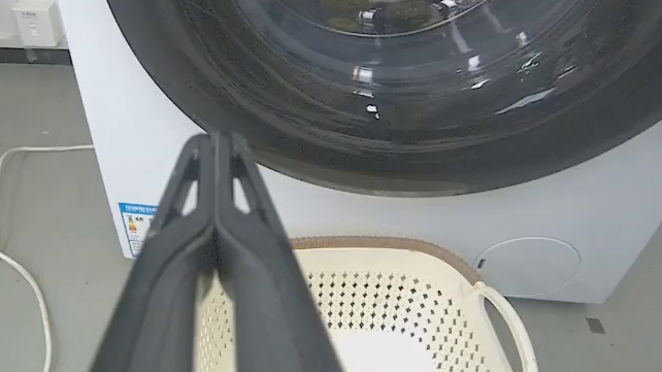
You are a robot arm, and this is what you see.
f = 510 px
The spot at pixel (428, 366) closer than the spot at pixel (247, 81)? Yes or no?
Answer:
No.
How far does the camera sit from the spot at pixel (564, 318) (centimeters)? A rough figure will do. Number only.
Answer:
73
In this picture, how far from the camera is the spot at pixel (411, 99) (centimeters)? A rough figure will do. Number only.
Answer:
47
